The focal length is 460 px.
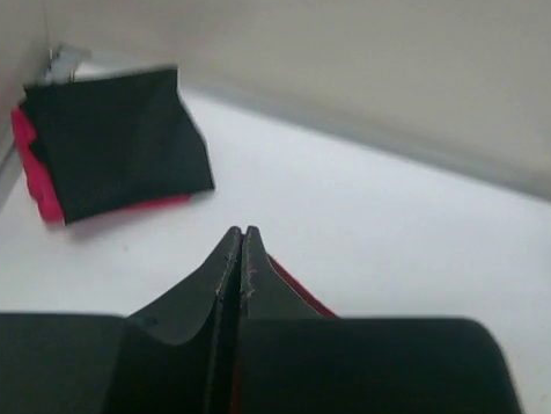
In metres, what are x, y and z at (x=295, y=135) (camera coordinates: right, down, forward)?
(0.033, -0.119, 0.750)

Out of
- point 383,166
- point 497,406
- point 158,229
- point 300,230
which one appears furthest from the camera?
point 383,166

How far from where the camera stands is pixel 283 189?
68.3cm

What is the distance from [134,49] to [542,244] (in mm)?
757

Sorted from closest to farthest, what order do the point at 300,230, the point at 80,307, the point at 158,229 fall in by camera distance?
1. the point at 80,307
2. the point at 158,229
3. the point at 300,230

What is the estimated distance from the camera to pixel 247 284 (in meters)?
0.096

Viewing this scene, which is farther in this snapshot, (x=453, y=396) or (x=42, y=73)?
(x=42, y=73)

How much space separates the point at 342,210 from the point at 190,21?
36.0 centimetres

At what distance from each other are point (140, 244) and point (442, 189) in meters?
0.512

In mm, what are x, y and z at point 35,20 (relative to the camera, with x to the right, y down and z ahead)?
(-347, -269, 628)

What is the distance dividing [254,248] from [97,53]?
27.72 inches

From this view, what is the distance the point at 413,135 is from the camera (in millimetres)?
801

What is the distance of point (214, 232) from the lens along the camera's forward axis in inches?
24.02

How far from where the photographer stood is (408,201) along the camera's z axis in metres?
0.751

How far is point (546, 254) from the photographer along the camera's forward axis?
2.578 feet

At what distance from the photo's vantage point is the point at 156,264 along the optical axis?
0.563 m

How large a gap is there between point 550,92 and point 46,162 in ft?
2.339

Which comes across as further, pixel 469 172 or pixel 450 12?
pixel 469 172

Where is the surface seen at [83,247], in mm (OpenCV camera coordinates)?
(-232, 49, 545)

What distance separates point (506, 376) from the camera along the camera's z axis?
0.033m

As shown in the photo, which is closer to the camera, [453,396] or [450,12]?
[453,396]

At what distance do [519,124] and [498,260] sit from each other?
22.5cm

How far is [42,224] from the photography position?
0.542 meters
